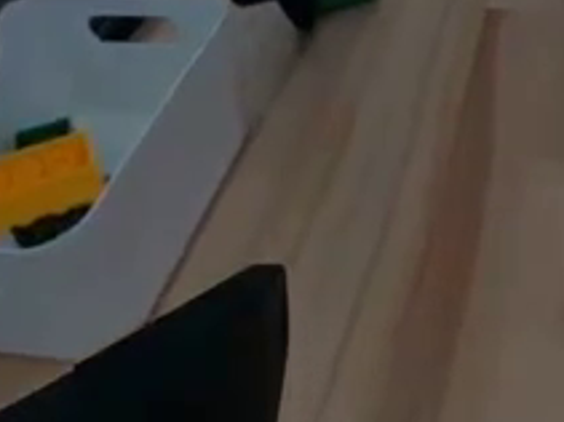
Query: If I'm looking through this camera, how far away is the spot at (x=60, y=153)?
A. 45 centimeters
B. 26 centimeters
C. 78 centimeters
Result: A
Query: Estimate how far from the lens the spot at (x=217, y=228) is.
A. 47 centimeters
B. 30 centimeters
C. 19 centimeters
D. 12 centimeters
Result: A
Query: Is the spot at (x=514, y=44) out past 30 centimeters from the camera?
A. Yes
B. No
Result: A
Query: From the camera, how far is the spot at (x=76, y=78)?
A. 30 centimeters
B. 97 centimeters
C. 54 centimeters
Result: C
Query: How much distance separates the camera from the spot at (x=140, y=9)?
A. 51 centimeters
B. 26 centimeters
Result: A
